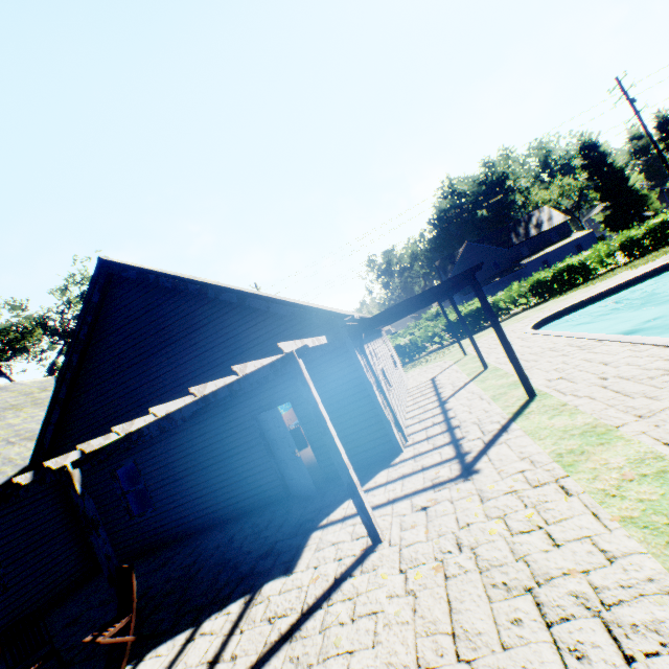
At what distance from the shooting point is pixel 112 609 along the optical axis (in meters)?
6.84

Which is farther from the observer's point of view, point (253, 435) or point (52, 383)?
point (52, 383)

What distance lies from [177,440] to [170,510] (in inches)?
79.3

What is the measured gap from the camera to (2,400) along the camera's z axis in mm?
13070

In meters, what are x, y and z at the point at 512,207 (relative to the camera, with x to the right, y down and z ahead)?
(35.57, -25.34, 66.75)

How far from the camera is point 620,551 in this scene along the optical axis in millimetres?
2986

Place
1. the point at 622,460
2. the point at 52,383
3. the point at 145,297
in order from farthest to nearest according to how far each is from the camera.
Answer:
the point at 52,383
the point at 145,297
the point at 622,460

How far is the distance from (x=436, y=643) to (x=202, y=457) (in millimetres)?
7602

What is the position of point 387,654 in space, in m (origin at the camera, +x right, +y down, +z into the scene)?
(0.48, 2.93, 3.06)

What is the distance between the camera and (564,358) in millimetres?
9031

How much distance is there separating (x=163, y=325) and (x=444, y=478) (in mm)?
7913

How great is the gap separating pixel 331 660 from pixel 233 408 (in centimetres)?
623

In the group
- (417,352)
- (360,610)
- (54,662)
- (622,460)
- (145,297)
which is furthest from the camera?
(417,352)

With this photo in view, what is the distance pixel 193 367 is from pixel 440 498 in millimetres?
6856

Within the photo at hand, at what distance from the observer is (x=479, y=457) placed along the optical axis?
5879mm

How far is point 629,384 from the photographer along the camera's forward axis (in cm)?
592

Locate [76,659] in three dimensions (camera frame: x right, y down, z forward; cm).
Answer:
(-430, 542, 559)

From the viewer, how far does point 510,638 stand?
2705 millimetres

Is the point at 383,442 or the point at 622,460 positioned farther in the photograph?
the point at 383,442

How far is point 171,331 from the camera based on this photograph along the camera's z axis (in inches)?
360

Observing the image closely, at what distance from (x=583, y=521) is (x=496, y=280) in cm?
5575

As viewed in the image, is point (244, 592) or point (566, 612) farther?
point (244, 592)

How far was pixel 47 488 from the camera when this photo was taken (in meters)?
9.85
